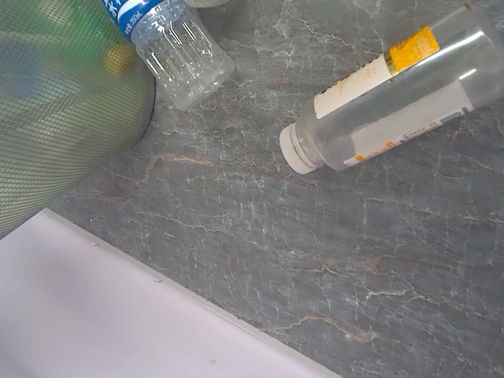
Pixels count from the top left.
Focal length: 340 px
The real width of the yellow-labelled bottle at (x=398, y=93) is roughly 5 cm.
